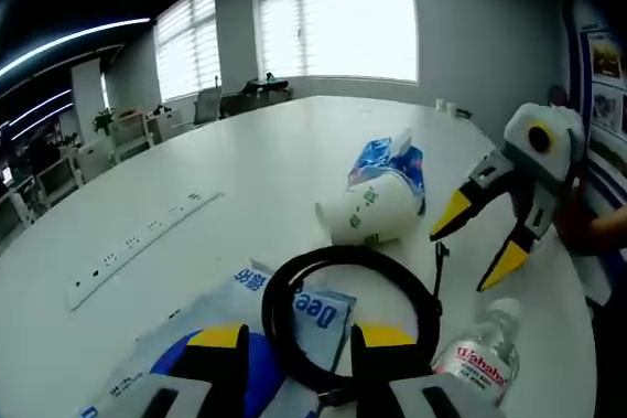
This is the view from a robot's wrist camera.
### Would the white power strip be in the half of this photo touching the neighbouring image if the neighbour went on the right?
no

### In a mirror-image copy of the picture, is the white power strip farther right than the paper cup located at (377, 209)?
yes

